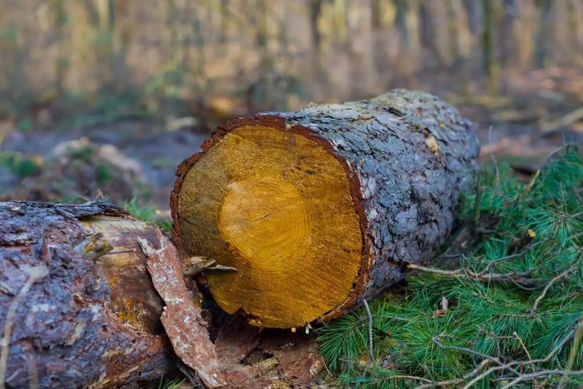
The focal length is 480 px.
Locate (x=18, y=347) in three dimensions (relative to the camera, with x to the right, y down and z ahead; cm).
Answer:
(-94, 52, 166)

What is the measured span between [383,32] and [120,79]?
25.4 ft

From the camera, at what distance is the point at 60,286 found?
184 centimetres

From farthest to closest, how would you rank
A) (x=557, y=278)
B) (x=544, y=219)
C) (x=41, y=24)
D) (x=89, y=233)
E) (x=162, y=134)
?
1. (x=41, y=24)
2. (x=162, y=134)
3. (x=544, y=219)
4. (x=557, y=278)
5. (x=89, y=233)

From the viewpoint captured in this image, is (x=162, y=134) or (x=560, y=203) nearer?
(x=560, y=203)

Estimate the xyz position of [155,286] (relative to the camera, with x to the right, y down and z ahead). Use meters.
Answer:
(-0.63, 0.42, 2.23)

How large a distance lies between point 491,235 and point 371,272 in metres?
1.30

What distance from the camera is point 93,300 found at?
1933 mm

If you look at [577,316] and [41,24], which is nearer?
[577,316]

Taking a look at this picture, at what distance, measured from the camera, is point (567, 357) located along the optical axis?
2.10 m

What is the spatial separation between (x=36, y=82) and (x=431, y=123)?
1184 centimetres

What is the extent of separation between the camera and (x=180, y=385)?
2.21 m

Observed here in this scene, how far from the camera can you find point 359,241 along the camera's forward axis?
7.48 ft

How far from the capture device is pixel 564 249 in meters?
2.74

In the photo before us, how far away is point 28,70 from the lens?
12.2 m

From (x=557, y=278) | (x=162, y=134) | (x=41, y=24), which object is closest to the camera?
(x=557, y=278)

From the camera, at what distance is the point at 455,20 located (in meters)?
14.7

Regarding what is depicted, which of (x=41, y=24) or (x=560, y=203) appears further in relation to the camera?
(x=41, y=24)

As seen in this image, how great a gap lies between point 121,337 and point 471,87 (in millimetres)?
11398

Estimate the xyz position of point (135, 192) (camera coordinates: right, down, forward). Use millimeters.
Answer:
(-1612, -18, 4996)

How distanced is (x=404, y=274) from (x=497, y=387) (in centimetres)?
85

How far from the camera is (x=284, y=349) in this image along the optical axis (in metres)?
2.57

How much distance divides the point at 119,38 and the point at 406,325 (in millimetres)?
13123
